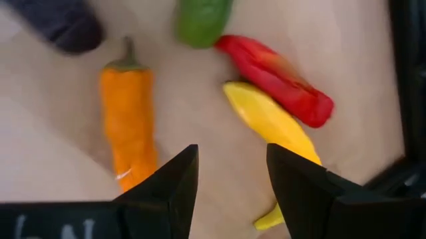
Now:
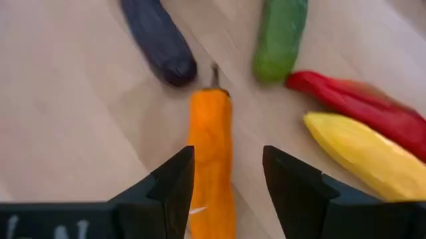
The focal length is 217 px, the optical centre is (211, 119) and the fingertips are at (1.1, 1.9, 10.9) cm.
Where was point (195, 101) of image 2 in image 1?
[107, 83]
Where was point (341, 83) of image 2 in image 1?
[261, 58]
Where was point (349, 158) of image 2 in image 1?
[252, 125]
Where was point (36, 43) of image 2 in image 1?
out of view
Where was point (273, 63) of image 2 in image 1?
[198, 33]
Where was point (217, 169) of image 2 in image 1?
[139, 146]
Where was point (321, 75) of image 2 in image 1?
[247, 46]
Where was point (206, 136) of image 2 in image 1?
[125, 121]
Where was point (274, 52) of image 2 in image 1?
[200, 22]
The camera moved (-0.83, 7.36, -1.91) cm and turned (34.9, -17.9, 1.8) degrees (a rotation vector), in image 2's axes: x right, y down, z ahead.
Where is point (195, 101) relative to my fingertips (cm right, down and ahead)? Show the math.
Same point in image 1: (107, 83)
Lens distortion: small
Corrected for the turn = (107, 83) rotated by (-34.9, 17.9, -1.8) degrees = (179, 223)
Disparity in y = 223 - 101 = 122 px
Pixels from centre = 223 - 119 = 104 px
Depth = (focal length * move down - pixels from centre * move ahead) / disparity = (217 * 7.36 - 104 * (-1.91)) / 122 = (1597.12 - (-198.64)) / 122 = 1795.76 / 122 = 14.7 cm
Right of the camera = (x - centre x) * depth / focal length = (195 - 211) * 14.7 / 217 = -1.1 cm
Down from the camera = (y - centre y) * depth / focal length = (101 - 119) * 14.7 / 217 = -1.2 cm
Offset = (right, down, depth) - fingertips = (-1.1, -1.2, 14.7) - (1.1, 1.9, 10.9) = (-2.2, -3.1, 3.8) cm
Would closing now pinch that exact spot? no
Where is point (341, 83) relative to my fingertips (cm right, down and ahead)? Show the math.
Same point in image 1: (261, 58)
Lens distortion: small
Corrected for the turn = (261, 58) rotated by (-34.9, 17.9, -1.8) degrees = (344, 194)
Disparity in y = 194 - 83 = 111 px
Pixels from centre = 194 - 119 = 75 px
Depth = (focal length * move down - pixels from centre * move ahead) / disparity = (217 * 7.36 - 75 * (-1.91)) / 111 = (1597.12 - (-143.25)) / 111 = 1740.37 / 111 = 15.7 cm
Right of the camera = (x - centre x) * depth / focal length = (341 - 211) * 15.7 / 217 = 9.4 cm
Down from the camera = (y - centre y) * depth / focal length = (83 - 119) * 15.7 / 217 = -2.6 cm
Offset = (right, down, depth) - fingertips = (9.4, -2.6, 15.7) - (1.1, 1.9, 10.9) = (8.3, -4.5, 4.8) cm
Would closing now pinch that exact spot? no
